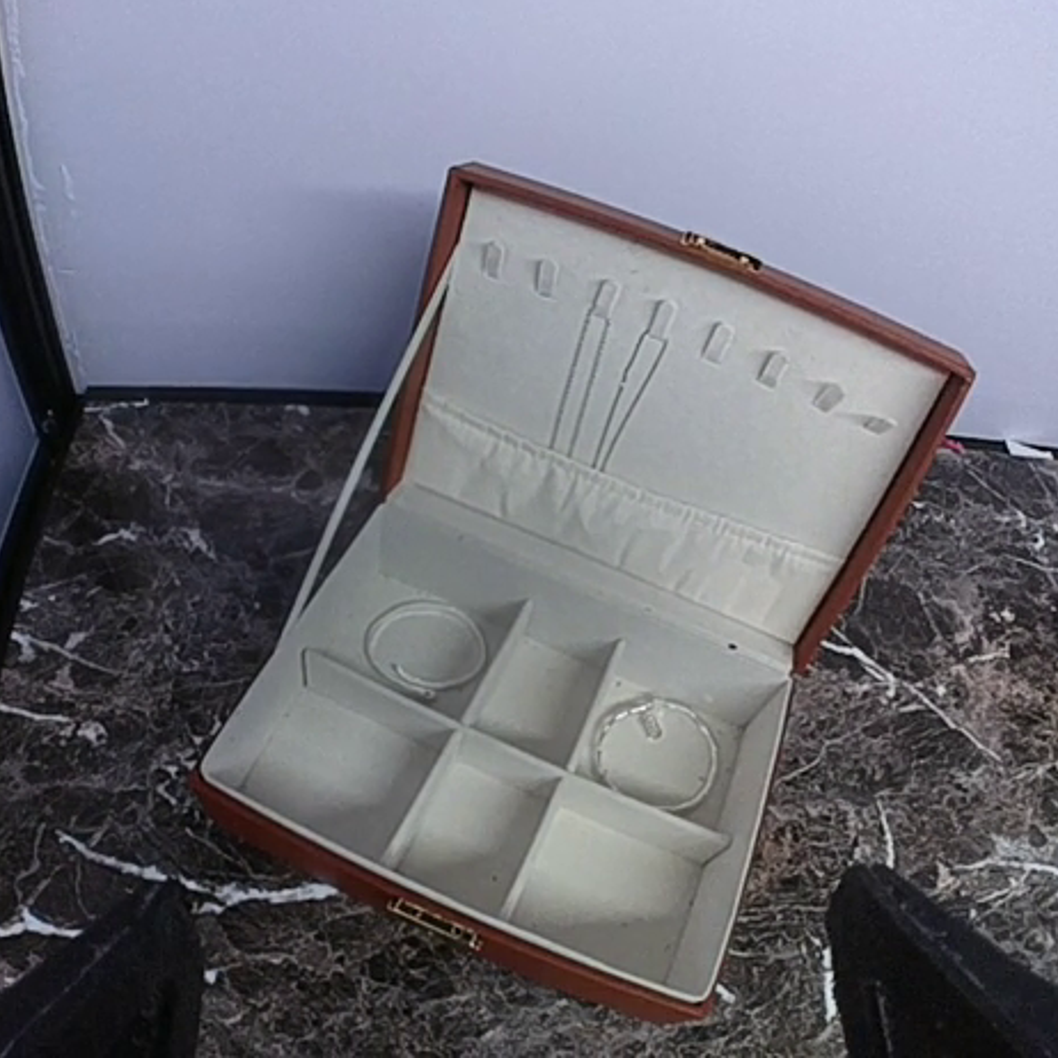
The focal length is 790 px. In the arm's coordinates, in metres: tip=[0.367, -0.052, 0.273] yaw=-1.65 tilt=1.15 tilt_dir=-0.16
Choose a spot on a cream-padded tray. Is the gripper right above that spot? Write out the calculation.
Cream-padded tray: at (466, 793)
Where the gripper would land: (412, 1034)
Offset right in the picture ≈ 0.021 m
Offset up in the picture ≈ 0.117 m
Picture right, in the arm's axes = (cos(yaw), sin(yaw)) = (cos(-1.65), sin(-1.65)) = (-0.079, -0.997)
Picture up, in the arm's axes = (-sin(yaw), cos(yaw)) = (0.997, -0.079)
Move = offset right × picture right + offset up × picture up = 0.021 × (-0.079, -0.997) + 0.117 × (0.997, -0.079) = (0.115, -0.030) m
New position = tip + move = (0.367, -0.052) + (0.115, -0.030) = (0.482, -0.082) m
Length of the move = √(0.115² + (-0.030)²) = 0.119 m
Lined up (within 0.02 m)? 0.119 ≥ 0.02, so no
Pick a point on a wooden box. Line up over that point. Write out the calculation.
Wooden box: at (649, 411)
Where the gripper would land: (412, 1034)
Offset right in the picture ≈ 0.083 m
Offset up in the picture ≈ 0.242 m
Picture right, in the arm's axes = (cos(yaw), sin(yaw)) = (cos(-1.65), sin(-1.65)) = (-0.079, -0.997)
Picture up, in the arm's axes = (-sin(yaw), cos(yaw)) = (0.997, -0.079)
Move = offset right × picture right + offset up × picture up = 0.083 × (-0.079, -0.997) + 0.242 × (0.997, -0.079) = (0.235, -0.102) m
New position = tip + move = (0.367, -0.052) + (0.235, -0.102) = (0.602, -0.154) m
Length of the move = √(0.235² + (-0.102)²) = 0.256 m
Lined up before moving (within 0.02 m)? 0.256 ≥ 0.02, so no
